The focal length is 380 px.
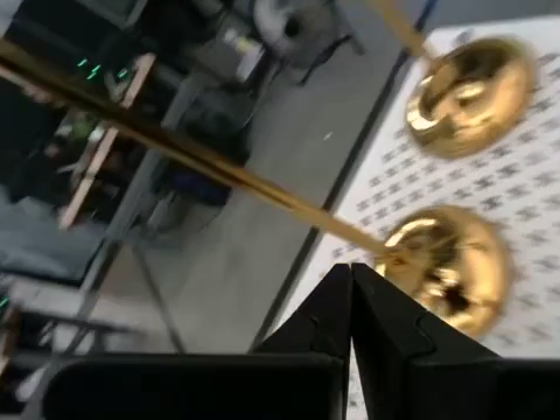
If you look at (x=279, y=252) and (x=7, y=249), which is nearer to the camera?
(x=279, y=252)

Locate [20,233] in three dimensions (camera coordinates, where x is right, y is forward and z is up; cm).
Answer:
(-275.9, 425.6, -25.8)

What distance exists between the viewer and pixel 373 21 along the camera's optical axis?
2.22m

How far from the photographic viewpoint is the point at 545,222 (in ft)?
0.46

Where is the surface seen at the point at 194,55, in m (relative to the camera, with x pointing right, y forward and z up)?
(-0.712, 3.254, 1.300)

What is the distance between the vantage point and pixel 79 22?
10.870 ft

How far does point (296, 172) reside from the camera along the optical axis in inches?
88.45

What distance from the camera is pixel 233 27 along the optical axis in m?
3.30

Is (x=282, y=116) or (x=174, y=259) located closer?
(x=282, y=116)

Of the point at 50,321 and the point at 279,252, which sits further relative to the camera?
the point at 50,321

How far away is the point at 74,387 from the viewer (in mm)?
37

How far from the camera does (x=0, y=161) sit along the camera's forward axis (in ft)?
11.62

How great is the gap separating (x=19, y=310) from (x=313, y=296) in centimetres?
363.2

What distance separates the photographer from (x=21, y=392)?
2782 mm

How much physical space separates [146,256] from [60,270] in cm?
155.8

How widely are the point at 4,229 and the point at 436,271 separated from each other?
4965 millimetres

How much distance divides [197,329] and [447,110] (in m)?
2.46

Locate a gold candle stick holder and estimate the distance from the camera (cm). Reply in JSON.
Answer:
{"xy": [446, 267], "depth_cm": 15.5}
